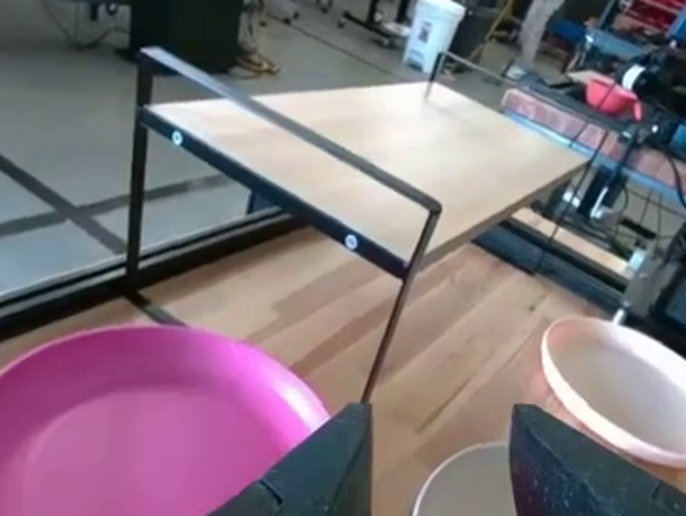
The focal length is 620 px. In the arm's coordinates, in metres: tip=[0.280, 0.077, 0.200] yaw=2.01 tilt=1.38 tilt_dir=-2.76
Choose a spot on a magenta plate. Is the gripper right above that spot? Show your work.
Magenta plate: at (116, 444)
Where the gripper would land: below the picture
Error right in the picture ≈ -0.108 m
Error up in the picture ≈ 0.173 m
Picture right, in the arm's axes = (cos(yaw), sin(yaw)) = (cos(2.01), sin(2.01)) = (-0.425, 0.905)
Picture up, in the arm's axes = (-sin(yaw), cos(yaw)) = (-0.905, -0.425)
Move = error right · picture right + error up · picture up = -0.108 · (-0.425, 0.905) + 0.173 · (-0.905, -0.425) = (-0.111, -0.171) m
Target = tip + move = (0.280, 0.077) + (-0.111, -0.171) = (0.169, -0.094) m
Length of the move = √((-0.111)² + (-0.171)²) = 0.204 m
Lined up (within 0.02 m)? 0.204 ≥ 0.02, so no
